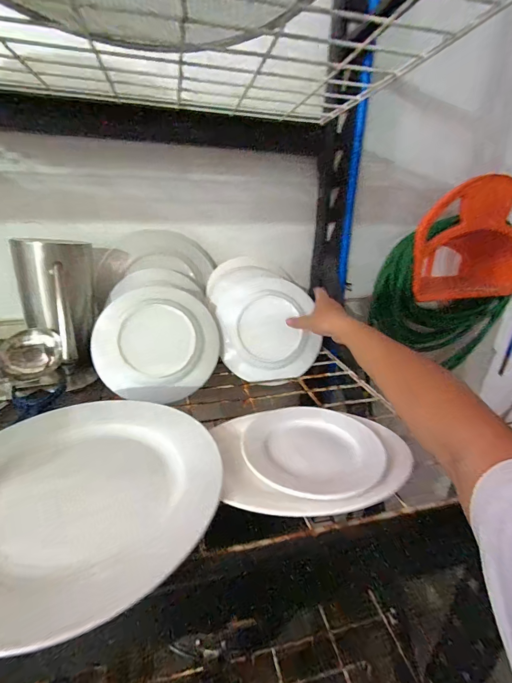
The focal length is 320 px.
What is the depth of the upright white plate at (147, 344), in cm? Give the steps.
Endpoints: (89, 347), (220, 346)
Real size ≈ 21.4 cm
Size in the image = √((220 - 89)² + (347 - 346)²) = 131 px
Distance from the camera = focal length × real size / size in the image = 320 × 21.4 / 131 = 52.3 cm
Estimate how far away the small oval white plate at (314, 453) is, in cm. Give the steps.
Endpoints: (241, 448), (387, 459)
Real size ≈ 16.8 cm
Size in the image = √((387 - 241)² + (459 - 448)²) = 146 px
Distance from the camera = focal length × real size / size in the image = 320 × 16.8 / 146 = 36.8 cm
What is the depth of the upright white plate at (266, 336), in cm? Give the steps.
Endpoints: (222, 337), (322, 338)
Real size ≈ 18.6 cm
Size in the image = √((322 - 222)² + (338 - 337)²) = 100 px
Distance from the camera = focal length × real size / size in the image = 320 × 18.6 / 100 = 59.5 cm
